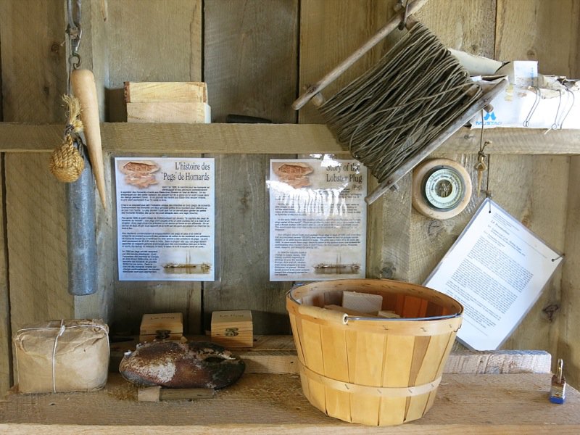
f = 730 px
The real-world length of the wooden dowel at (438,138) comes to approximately 0.37 metres.
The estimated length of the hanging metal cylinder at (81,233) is 0.28 metres.
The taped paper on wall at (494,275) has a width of 0.25 metres.
